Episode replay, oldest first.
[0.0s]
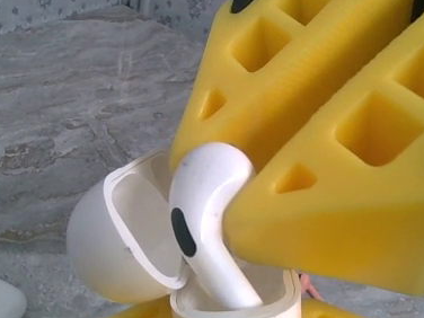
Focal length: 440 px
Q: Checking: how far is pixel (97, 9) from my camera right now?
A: 82.1 cm
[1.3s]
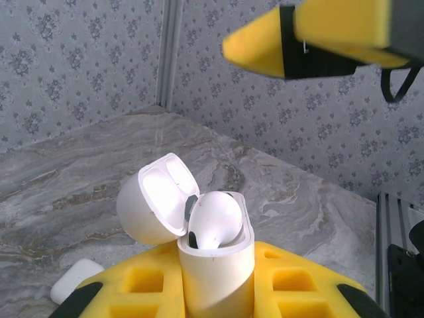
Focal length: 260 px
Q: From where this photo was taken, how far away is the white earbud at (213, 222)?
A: 6.9 cm
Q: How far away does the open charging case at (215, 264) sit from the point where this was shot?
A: 6.1 cm
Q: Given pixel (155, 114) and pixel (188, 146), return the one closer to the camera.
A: pixel (188, 146)
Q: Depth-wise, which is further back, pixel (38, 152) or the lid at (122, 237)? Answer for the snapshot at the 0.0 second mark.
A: pixel (38, 152)
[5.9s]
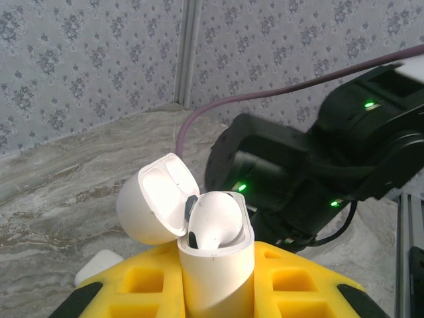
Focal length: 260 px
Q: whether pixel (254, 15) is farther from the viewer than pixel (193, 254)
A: yep
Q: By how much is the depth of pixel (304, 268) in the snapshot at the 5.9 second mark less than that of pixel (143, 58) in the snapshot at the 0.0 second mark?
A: 61.4 cm
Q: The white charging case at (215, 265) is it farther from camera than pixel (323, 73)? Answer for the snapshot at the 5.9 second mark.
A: nope
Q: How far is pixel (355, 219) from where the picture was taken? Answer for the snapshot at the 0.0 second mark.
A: 6.2 cm
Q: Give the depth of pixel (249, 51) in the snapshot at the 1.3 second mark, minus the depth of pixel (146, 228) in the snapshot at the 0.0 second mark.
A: 14.1 cm
